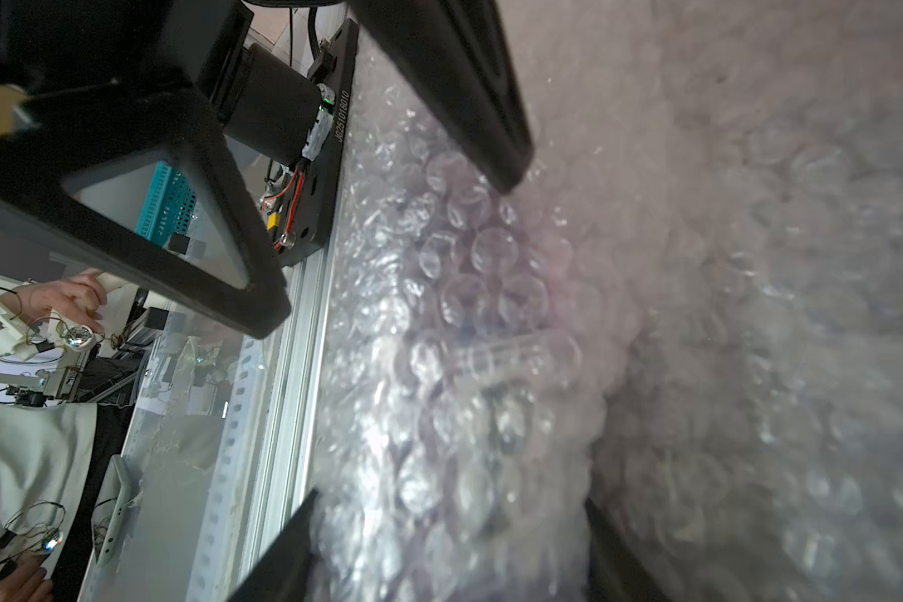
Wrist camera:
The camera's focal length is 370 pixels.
Q: how far is the hand from the bubble wrap sheet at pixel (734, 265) at the finger tips
Use millimetres.
A: 83 mm
